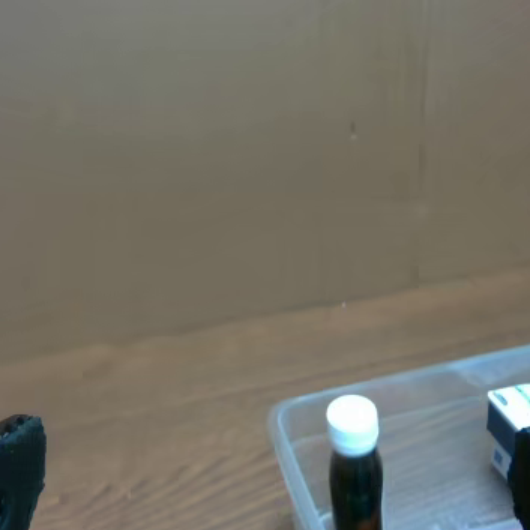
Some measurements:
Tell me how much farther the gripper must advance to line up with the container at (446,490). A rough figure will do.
About 19cm, forward only.
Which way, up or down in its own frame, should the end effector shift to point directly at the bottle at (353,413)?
Move the gripper down.
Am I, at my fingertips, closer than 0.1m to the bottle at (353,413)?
nope
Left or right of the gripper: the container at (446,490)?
Right for the container at (446,490).
